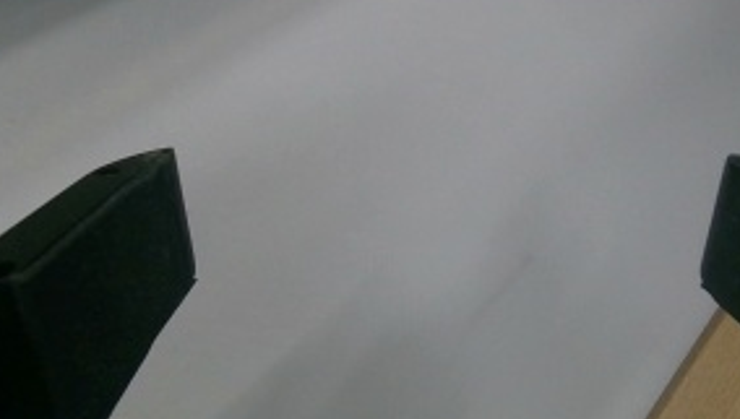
Quick one: how much further out is the spot at pixel (298,71) than the spot at pixel (201,321)? Use mm.
46 mm

Checking: how far is the pale sheet seen at (379,113) from my camera right now? Use mm.
178 mm

Work out how far the pale sheet seen at (379,113) is from the spot at pixel (298,71). Use mm.
32 mm

How far away does the spot at pixel (436,386) sit from the point where this was shot? Use mm.
133 mm

How much distance separates the camera from the spot at pixel (668,251)? Use mm.
152 mm

